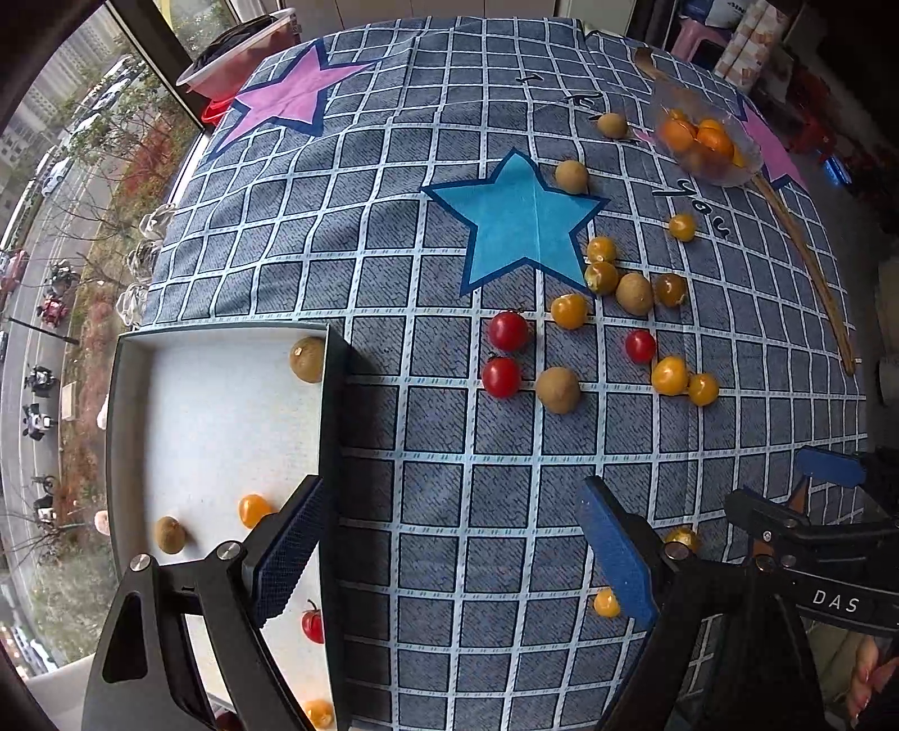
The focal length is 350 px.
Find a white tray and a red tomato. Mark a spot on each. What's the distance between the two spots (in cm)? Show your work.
White tray: at (213, 420), depth ≈ 19.9 cm
Red tomato: at (500, 374), depth ≈ 18.3 cm
Gap in the image plane ≈ 19.4 cm
Depth gap = 19.9 − 18.3 = 1.6 cm
Total distance = √(gap in the image plane² + depth gap²) = √(19.4² + 1.6²) = 19.5 cm
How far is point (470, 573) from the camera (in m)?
0.182
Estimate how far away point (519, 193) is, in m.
0.217
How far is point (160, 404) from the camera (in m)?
0.202
